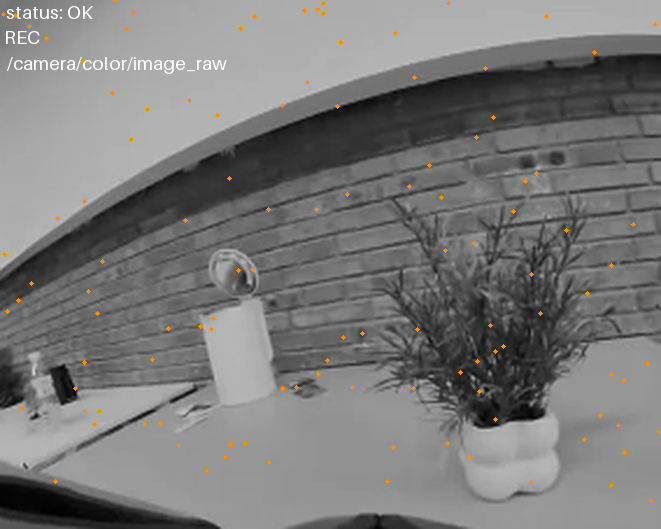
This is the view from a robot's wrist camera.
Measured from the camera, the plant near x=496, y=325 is 237 mm away.
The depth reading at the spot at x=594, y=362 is 525 mm.
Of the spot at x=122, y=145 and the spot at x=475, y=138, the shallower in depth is the spot at x=475, y=138.
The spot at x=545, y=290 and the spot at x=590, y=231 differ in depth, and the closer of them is the spot at x=545, y=290.
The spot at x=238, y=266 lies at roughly 852 mm from the camera.
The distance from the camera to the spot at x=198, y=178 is 1084 mm.
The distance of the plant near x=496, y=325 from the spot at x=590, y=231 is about 640 mm.
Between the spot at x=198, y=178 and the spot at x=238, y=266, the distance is 401 mm.
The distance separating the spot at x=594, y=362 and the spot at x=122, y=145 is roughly 1369 mm.
